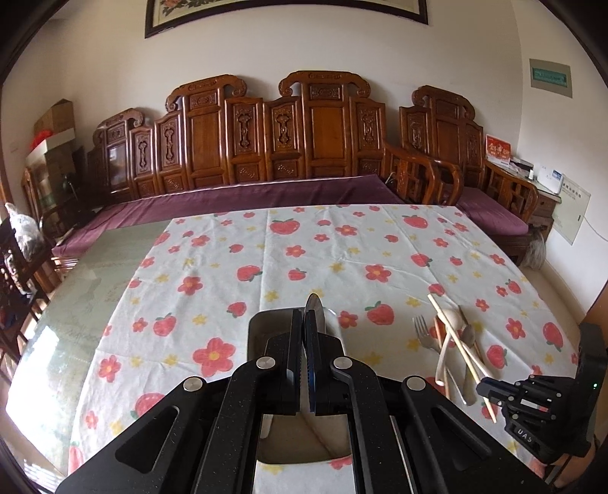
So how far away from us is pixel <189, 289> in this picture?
roughly 43.0 centimetres
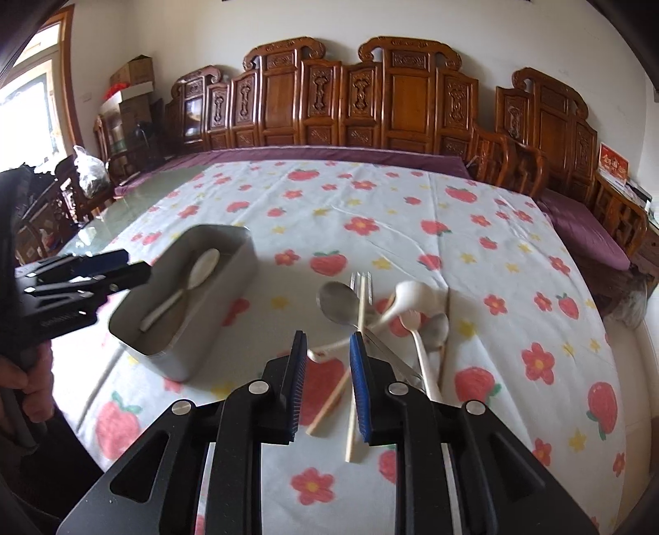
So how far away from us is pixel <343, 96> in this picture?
roughly 105.8 centimetres
